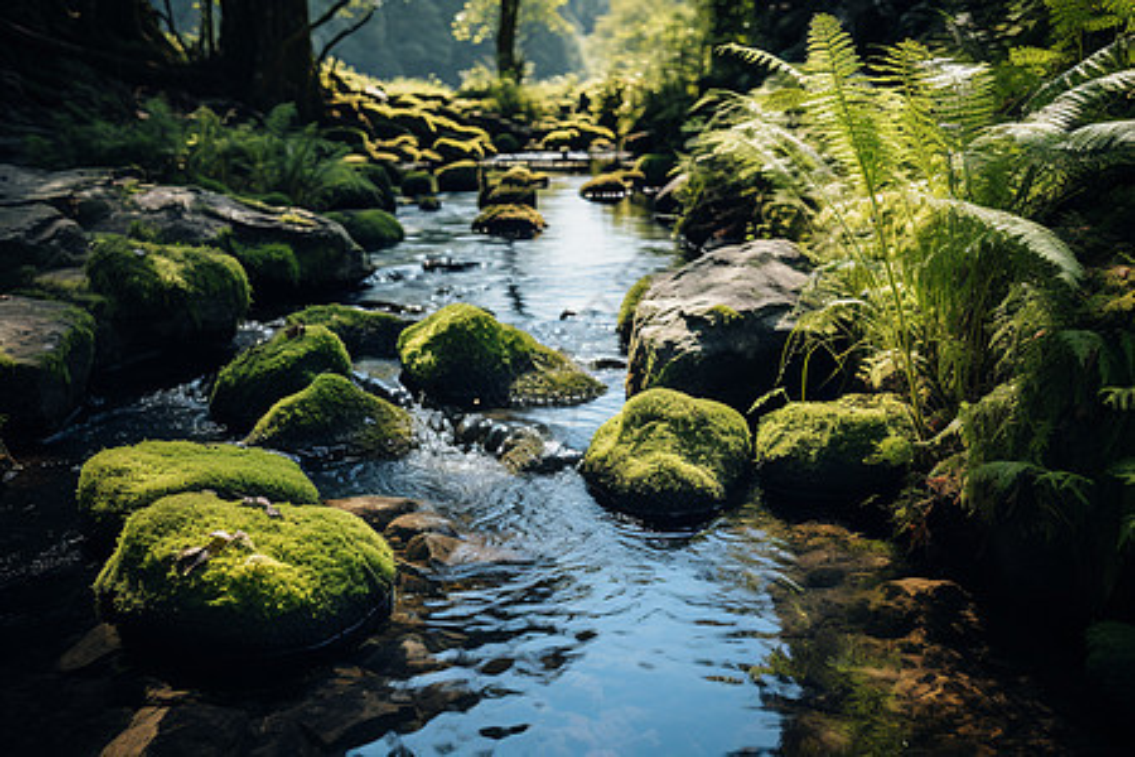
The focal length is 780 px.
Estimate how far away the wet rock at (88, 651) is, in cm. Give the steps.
Endpoints: (59, 671), (116, 631)
Actual size ~ 30.3 cm
Size in the image = sqrt((116 - 59)**2 + (671 - 631)**2) = 70 px
Distance from the camera = focal length * actual size / size in the image = 780 * 30.3 / 70 = 337.6 cm
